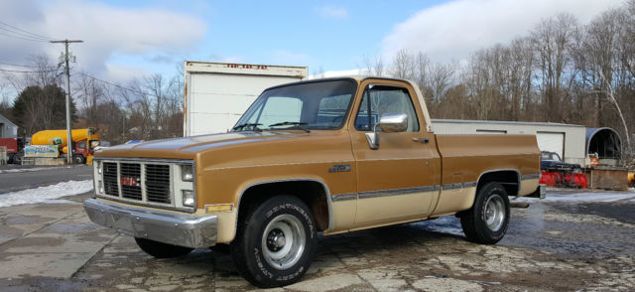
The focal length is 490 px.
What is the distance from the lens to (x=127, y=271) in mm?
4848

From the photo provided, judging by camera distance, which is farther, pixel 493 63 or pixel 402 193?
pixel 493 63

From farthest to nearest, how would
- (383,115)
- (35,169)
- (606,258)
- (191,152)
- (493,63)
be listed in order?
(493,63) > (35,169) > (606,258) > (383,115) > (191,152)

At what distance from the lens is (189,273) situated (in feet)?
15.7

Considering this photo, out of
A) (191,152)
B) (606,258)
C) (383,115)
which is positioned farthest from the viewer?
(606,258)

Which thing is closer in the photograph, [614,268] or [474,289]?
[474,289]

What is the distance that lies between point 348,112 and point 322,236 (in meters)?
2.55

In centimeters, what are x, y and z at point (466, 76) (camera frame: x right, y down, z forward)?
(1529, -706, 5047)

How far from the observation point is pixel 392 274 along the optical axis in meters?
4.70

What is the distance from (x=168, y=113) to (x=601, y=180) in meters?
40.4

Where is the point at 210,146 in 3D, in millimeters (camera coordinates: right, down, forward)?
(-831, 4, 3840)

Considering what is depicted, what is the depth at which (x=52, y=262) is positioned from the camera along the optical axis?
516cm

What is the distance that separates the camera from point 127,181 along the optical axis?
427 cm

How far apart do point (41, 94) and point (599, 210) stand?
69.1 meters

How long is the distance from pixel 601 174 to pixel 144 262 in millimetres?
15773

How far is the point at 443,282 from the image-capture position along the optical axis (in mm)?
4422

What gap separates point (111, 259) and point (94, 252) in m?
0.45

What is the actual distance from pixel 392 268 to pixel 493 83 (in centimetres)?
5018

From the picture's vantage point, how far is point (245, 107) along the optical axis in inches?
384

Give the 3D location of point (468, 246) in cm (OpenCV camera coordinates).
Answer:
(188, 125, 612)

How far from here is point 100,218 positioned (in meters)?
4.40

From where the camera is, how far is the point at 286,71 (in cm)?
989

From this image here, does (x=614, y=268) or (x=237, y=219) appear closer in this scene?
(x=237, y=219)
